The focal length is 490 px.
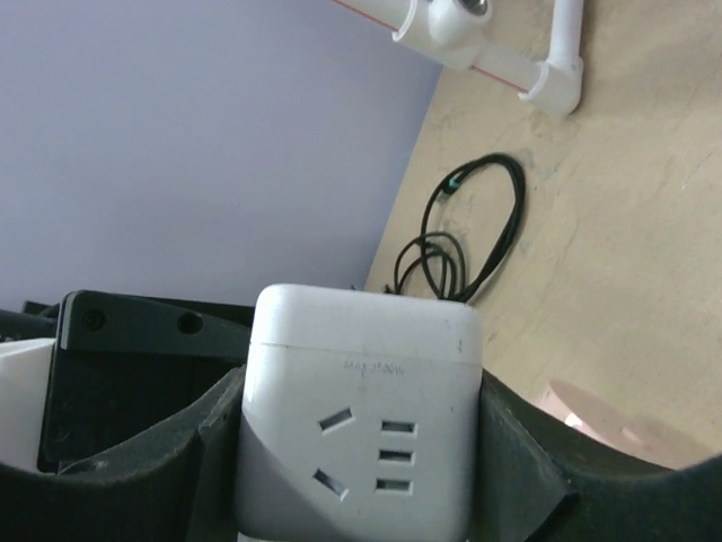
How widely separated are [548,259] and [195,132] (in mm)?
496

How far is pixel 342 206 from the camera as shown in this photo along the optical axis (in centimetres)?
74.9

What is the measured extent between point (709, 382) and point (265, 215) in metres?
0.585

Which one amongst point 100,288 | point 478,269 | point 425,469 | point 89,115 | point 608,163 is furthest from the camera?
point 100,288

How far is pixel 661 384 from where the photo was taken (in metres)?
0.292

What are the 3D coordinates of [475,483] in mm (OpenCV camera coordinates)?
(23, 44, 99)

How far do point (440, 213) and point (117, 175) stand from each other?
0.433 meters

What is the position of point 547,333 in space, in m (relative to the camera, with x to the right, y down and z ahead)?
(0.150, 0.050, 0.390)

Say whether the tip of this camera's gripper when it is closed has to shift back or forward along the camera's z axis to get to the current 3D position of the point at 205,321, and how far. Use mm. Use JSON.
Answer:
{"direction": "forward", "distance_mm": 36}

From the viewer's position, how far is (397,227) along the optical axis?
717 millimetres

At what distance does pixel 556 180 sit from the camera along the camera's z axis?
42.6 cm

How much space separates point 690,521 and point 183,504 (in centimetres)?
5.9

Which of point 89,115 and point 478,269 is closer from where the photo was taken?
point 478,269

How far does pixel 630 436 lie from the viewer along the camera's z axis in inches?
11.42

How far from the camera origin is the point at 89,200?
65.9cm

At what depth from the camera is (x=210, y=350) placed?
0.182 m

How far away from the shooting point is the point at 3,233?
644 millimetres

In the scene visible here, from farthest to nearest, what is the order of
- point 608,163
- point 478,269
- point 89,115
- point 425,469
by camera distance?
point 89,115 > point 478,269 > point 608,163 > point 425,469

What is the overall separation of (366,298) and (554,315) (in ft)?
1.063

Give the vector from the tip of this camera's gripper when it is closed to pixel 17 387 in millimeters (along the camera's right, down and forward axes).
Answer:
(-125, 14, 30)

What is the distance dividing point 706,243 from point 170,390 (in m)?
0.305

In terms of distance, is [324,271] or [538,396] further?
[324,271]

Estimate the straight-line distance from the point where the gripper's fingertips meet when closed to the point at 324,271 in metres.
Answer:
0.628

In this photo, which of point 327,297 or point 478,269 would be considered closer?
point 327,297

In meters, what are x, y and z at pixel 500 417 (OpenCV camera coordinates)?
(0.027, 0.028, 0.093)

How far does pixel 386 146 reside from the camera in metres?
0.740

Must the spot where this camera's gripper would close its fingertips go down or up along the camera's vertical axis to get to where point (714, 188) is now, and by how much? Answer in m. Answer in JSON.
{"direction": "up", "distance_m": 0.079}
